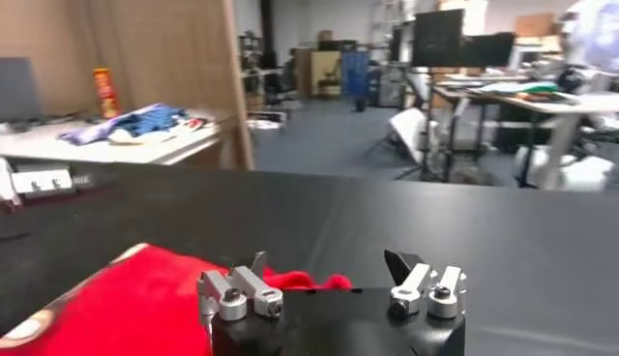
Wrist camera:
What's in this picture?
A robot gripper is over a black tabletop with a red cloth on it, and a cluttered workspace with desks and monitors is in the background.
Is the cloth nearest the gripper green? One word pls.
No
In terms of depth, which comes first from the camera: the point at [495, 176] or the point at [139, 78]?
point at [139, 78]
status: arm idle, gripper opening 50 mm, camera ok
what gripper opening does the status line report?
50 mm
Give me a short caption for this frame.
Gripper and red cloth on black table
